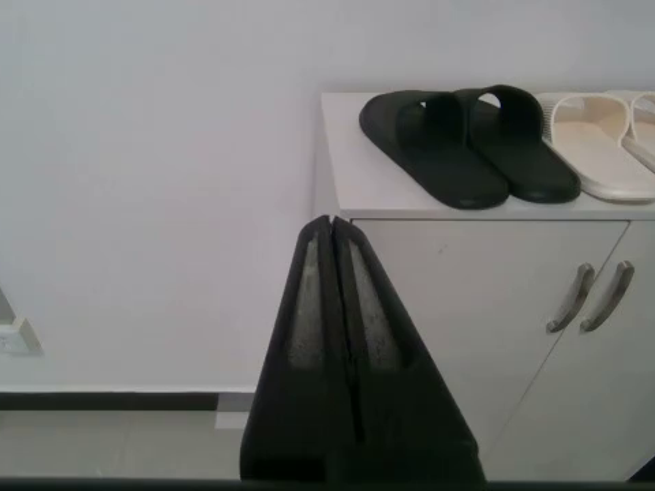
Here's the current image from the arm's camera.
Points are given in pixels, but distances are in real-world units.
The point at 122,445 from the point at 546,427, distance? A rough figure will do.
Close to 669mm.
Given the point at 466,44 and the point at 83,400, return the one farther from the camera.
The point at 83,400 is more distant.
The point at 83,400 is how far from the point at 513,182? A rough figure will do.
About 783mm, straight-line.
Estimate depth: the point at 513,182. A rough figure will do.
The point at 513,182 sits about 317mm away.
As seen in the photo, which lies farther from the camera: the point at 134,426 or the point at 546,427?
The point at 134,426, by depth.
